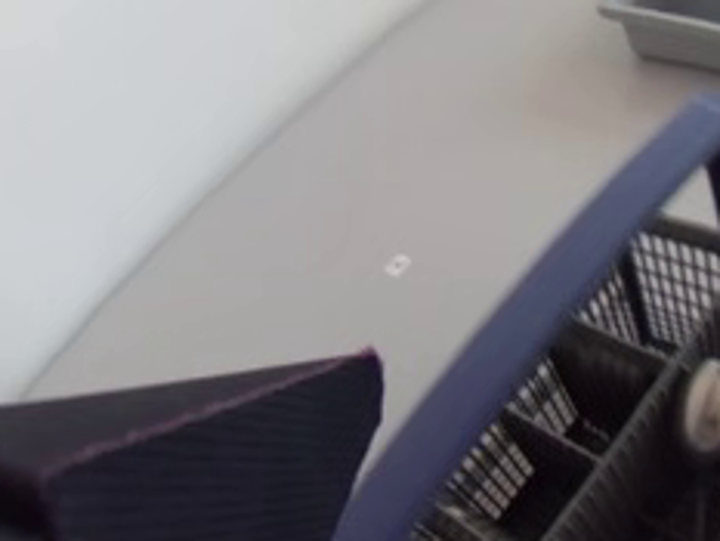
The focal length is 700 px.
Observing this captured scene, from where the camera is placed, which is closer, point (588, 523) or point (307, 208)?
point (588, 523)

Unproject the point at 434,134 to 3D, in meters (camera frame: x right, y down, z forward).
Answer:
(0.064, -0.119, 0.609)

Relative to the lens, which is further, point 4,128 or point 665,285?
point 4,128

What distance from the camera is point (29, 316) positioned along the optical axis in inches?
25.20

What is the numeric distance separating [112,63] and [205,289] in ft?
0.733

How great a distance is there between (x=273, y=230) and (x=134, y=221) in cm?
16.3

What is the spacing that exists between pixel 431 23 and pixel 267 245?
328 millimetres

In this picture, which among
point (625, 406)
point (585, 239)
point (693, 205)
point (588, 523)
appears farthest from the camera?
point (693, 205)

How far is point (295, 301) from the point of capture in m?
0.551

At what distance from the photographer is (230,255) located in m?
0.627

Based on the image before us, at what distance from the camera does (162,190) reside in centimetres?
69.1

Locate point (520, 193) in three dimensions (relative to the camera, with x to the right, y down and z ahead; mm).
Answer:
(120, -58, 515)

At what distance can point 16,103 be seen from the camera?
0.570m

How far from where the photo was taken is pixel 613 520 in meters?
0.257

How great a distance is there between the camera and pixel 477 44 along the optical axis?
2.232ft

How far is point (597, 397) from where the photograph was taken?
311 mm

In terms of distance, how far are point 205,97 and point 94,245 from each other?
183 millimetres

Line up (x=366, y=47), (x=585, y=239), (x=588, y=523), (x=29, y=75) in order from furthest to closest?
1. (x=366, y=47)
2. (x=29, y=75)
3. (x=588, y=523)
4. (x=585, y=239)

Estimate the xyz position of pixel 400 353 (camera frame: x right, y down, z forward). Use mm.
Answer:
(26, 56, 471)

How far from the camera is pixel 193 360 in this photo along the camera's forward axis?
56.2cm

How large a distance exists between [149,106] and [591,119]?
413 millimetres

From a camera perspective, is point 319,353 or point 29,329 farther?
point 29,329

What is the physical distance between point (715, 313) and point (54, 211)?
1.894 feet
